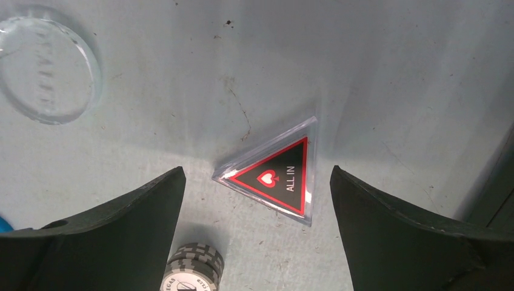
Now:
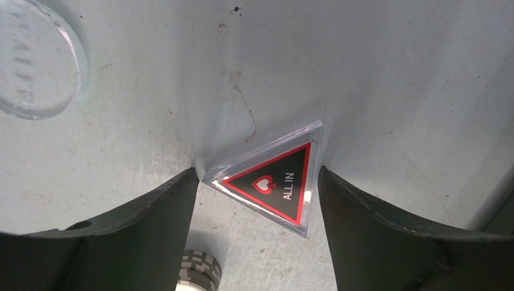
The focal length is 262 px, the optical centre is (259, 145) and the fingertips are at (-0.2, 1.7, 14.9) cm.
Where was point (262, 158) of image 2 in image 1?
[264, 154]
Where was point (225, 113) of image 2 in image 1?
[222, 114]
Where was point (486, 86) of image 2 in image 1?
[459, 83]
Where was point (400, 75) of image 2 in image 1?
[380, 76]
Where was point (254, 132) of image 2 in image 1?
[249, 131]
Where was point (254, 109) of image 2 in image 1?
[248, 110]
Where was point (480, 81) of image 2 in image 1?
[453, 79]
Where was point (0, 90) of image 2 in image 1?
[26, 99]
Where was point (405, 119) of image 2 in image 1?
[387, 115]
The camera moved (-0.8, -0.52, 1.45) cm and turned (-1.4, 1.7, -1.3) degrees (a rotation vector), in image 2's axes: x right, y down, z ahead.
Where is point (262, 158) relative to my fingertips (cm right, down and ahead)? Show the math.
Match in image 1: (264, 154)
Lens distortion: small
Corrected for the turn = (264, 154) rotated by (1.4, -1.7, 1.3) degrees = (256, 148)
Parallax in y = 148 - 158 = -10 px
Pixels from centre = 148 - 145 = 3 px
Depth = (focal length * move down - pixels from centre * move ahead) / parallax = (262 * (-0.52) - 3 * 1.45) / (-10) = (-136.24 - 4.35) / (-10) = -140.59 / (-10) = 14.1 cm
Right of the camera = (x - centre x) * depth / focal length = (262 - 259) * 14.1 / 262 = 0.2 cm
Down from the camera = (y - centre y) * depth / focal length = (158 - 145) * 14.1 / 262 = 0.7 cm
Offset = (right, down, depth) - fingertips = (0.2, 0.7, 14.1) - (-0.2, 1.7, 14.9) = (0.4, -1.0, -0.8) cm
Is that point where the fingertips would close? maybe
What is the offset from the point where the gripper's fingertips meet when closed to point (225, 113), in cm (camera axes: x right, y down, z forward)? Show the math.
Match in image 1: (222, 114)
Lens distortion: small
Corrected for the turn = (222, 114) rotated by (1.4, -1.7, 1.3) degrees = (215, 106)
Parallax in x = 215 - 225 = -10 px
Pixels from centre = 215 - 259 = -44 px
Depth = (focal length * move right - pixels from centre * move ahead) / parallax = (262 * (-0.8) - (-44) * 1.45) / (-10) = (-209.6 - (-63.8)) / (-10) = -145.8 / (-10) = 14.6 cm
Right of the camera = (x - centre x) * depth / focal length = (225 - 259) * 14.6 / 262 = -1.9 cm
Down from the camera = (y - centre y) * depth / focal length = (113 - 145) * 14.6 / 262 = -1.8 cm
Offset = (right, down, depth) - fingertips = (-1.9, -1.8, 14.6) - (-0.2, 1.7, 14.9) = (-1.7, -3.5, -0.3) cm
Is that point where the fingertips would close? no
